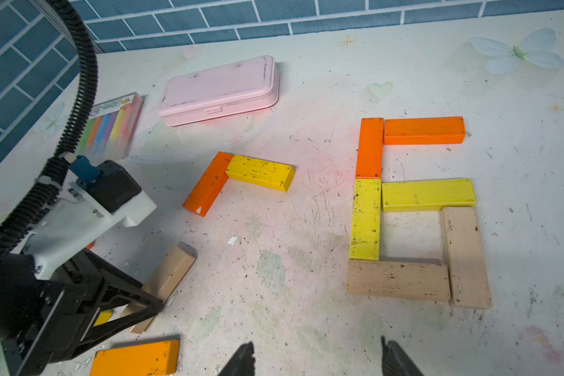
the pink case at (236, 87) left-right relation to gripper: left
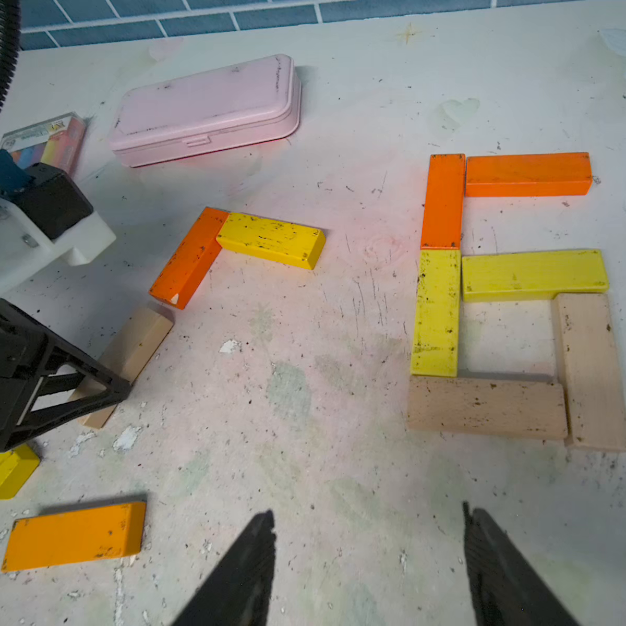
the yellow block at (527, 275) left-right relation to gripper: right
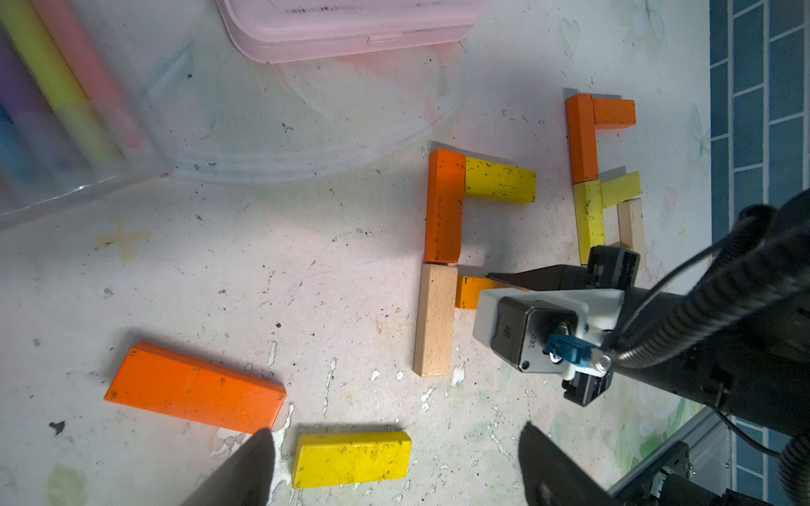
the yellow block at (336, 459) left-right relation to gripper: left
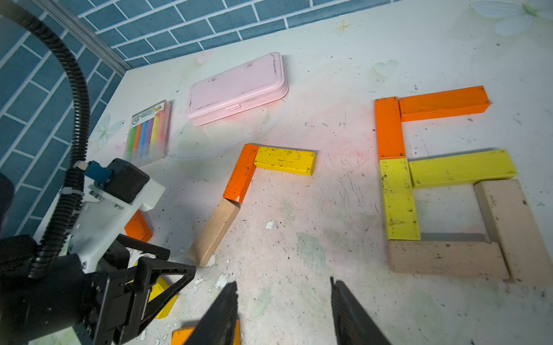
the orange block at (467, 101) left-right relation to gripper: right
